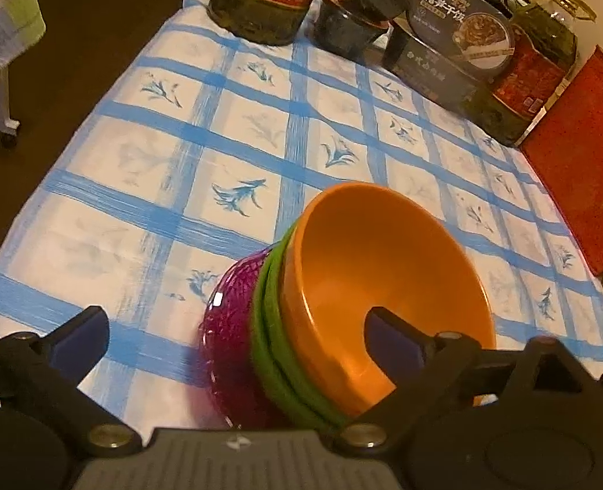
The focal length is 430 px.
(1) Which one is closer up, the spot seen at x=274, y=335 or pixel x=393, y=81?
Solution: The spot seen at x=274, y=335, it seems.
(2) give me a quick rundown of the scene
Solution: A table covered with a blue and white checked cloth has an orange bowl, green dishware and a magenta plate stacked together and tipped on their side. Jars and food containers sit at the far edge, with a red object on the right. Dark gripper fingers show in the foreground.
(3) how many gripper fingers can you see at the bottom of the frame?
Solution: Two fingers.
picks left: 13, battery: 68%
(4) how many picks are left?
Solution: There are 13 picks left.
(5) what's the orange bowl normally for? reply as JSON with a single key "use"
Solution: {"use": "holding food"}
